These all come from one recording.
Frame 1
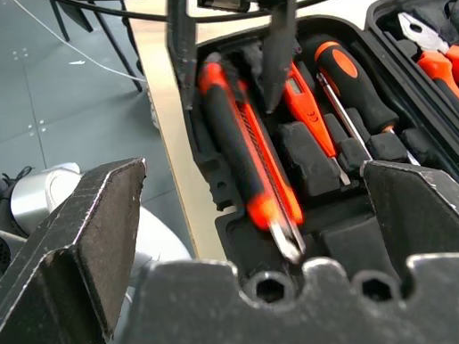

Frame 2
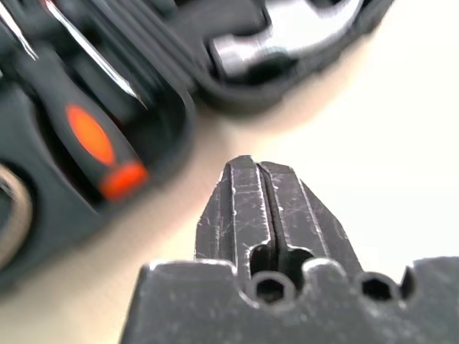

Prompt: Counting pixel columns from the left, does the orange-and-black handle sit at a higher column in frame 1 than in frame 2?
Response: yes

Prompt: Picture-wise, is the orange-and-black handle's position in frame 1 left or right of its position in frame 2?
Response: right

